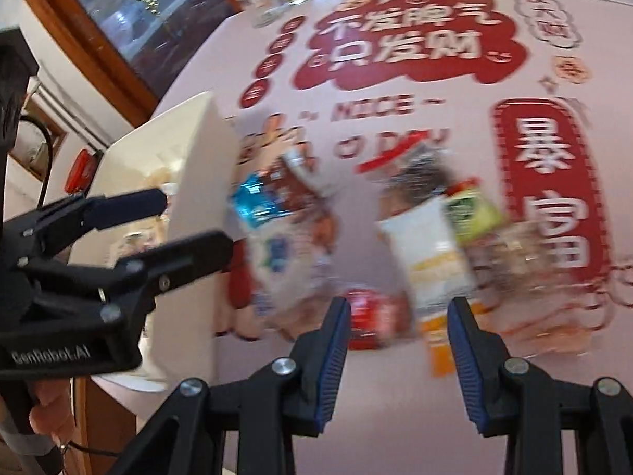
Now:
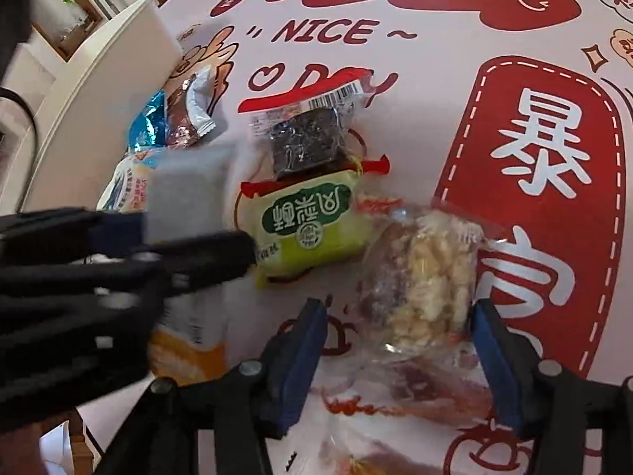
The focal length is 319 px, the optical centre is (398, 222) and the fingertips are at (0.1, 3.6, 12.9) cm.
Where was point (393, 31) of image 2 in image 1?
[427, 100]
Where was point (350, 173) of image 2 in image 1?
[465, 190]
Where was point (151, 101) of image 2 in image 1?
[247, 183]
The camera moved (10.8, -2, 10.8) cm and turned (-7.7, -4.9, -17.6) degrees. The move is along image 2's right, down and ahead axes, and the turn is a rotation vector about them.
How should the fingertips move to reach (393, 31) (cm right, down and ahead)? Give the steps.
Match in image 1: (427, 100)
Lens distortion: noticeable, but triangulation still works here
With the camera's turn undone = (427, 100) rotated by (7.7, 4.9, 17.6) degrees = (503, 66)
Parallax in x = 503 - 393 = 110 px
Pixels from centre = 503 - 398 = 105 px
Depth = (focal length · move right - pixels from centre · move ahead) / parallax = (319 · 10.8 - 105 · 10.8) / 110 = (3445.2 - 1134) / 110 = 2311.2 / 110 = 21.0 cm
Right of the camera ≈ -0.4 cm
Down from the camera ≈ -14.4 cm
From the fingertips = (right, down, depth) - fingertips = (-0.4, -14.4, 21.0) - (0.1, 3.6, 12.9) = (-0.5, -18.0, 8.1) cm
If I closed now, would that point be between the fingertips? no
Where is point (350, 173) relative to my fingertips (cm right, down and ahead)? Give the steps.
Match in image 1: (465, 190)
Lens distortion: small
With the camera's turn undone = (465, 190) rotated by (7.7, 4.9, 17.6) degrees = (509, 172)
Parallax in x = 509 - 350 = 159 px
Pixels from centre = 509 - 398 = 111 px
Depth = (focal length · move right - pixels from centre · move ahead) / parallax = (319 · 10.8 - 111 · 10.8) / 159 = (3445.2 - 1198.8) / 159 = 2246.4 / 159 = 14.1 cm
Right of the camera = (x - centre x) · depth / focal length = (350 - 398) · 14.1 / 319 = -2.1 cm
Down from the camera = (y - centre y) · depth / focal length = (173 - 222) · 14.1 / 319 = -2.2 cm
From the fingertips = (right, down, depth) - fingertips = (-2.1, -2.2, 14.1) - (0.1, 3.6, 12.9) = (-2.2, -5.8, 1.2) cm
If I closed now, would that point be between the fingertips? no
